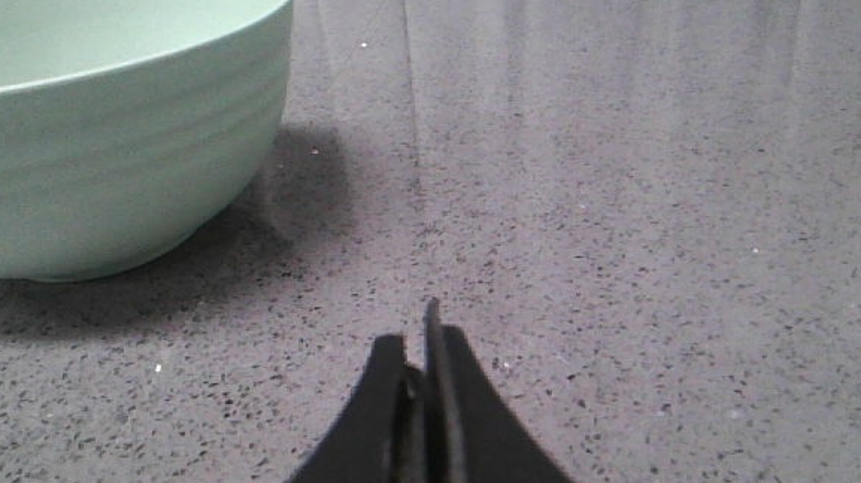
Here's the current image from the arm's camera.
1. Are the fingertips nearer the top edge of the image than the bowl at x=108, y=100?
no
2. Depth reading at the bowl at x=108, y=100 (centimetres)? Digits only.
22.5
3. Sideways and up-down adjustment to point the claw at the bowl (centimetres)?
9.5 to the left and 1.7 up
